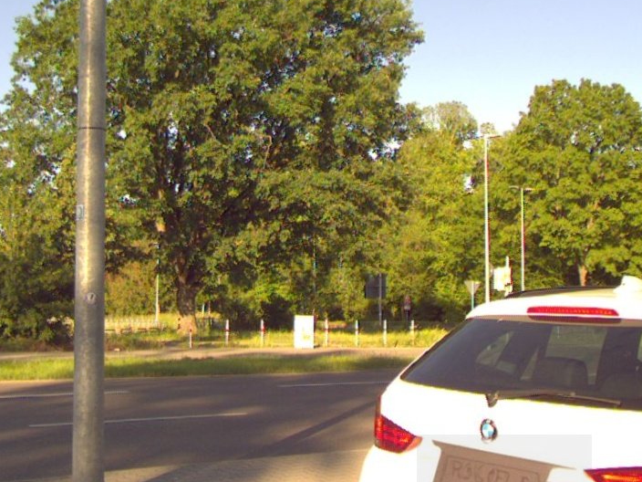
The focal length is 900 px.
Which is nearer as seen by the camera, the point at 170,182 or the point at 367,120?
the point at 367,120

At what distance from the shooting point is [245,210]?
45.5 meters

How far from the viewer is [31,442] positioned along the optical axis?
27.1ft

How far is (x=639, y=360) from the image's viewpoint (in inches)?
115

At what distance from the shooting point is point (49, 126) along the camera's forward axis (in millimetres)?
40083

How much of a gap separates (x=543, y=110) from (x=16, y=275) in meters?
66.2

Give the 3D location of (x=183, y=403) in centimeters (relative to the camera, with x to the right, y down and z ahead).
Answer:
(-182, 207, 1171)

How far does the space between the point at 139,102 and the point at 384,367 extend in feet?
115

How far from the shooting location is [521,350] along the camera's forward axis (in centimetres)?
314

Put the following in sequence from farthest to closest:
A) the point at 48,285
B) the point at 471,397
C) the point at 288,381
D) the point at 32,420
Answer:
the point at 48,285 > the point at 288,381 > the point at 32,420 > the point at 471,397

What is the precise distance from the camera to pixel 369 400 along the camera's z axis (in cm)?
327

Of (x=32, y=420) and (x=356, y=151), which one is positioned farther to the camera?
(x=356, y=151)

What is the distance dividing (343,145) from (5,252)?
19.8 metres

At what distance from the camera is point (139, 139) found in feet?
117

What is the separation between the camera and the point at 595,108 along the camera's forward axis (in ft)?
265

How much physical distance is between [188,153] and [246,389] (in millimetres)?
27038

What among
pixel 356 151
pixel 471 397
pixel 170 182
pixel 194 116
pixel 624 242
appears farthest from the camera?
pixel 624 242

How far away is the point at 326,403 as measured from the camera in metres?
3.44

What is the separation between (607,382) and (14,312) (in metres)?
24.1

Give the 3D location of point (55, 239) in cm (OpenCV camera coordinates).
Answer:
(-861, -6, 2825)

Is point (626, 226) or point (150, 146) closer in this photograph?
point (150, 146)

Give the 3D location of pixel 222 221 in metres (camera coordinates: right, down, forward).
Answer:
(-5.17, -1.01, 46.57)

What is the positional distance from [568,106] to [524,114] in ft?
11.7
